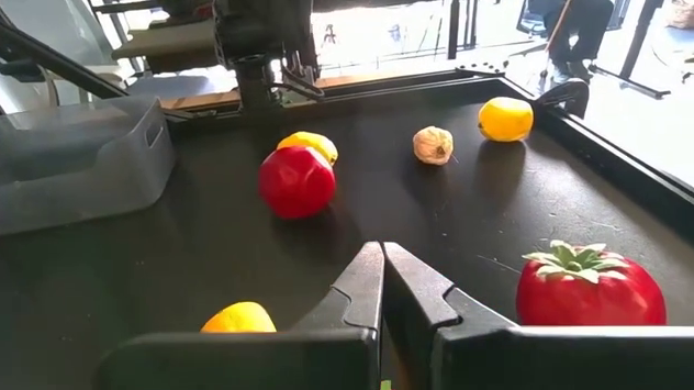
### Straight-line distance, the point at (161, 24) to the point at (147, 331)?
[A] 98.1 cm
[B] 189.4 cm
A

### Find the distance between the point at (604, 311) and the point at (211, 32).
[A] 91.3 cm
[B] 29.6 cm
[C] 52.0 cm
A

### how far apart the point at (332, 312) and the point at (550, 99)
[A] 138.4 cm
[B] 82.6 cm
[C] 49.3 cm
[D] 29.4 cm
C

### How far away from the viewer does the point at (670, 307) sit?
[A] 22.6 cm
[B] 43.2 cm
A

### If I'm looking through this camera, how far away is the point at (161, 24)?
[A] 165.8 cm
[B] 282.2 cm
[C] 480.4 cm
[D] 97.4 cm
D

